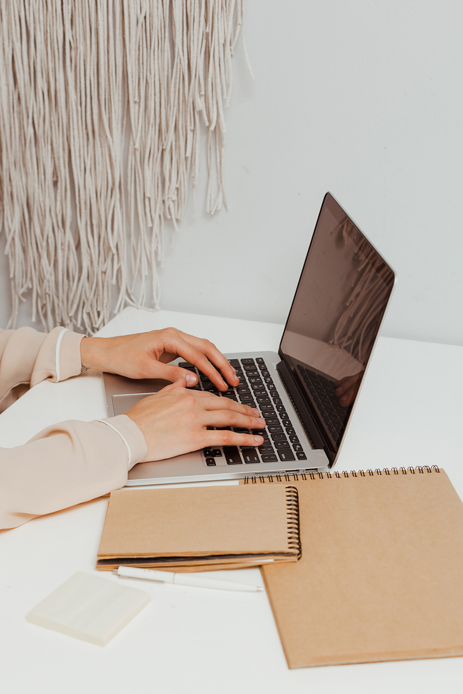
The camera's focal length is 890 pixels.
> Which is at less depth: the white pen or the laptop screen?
The white pen.
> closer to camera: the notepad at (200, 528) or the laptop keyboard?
The notepad.
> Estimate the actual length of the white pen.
12.9 centimeters.
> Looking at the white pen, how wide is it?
1.0 centimeters.
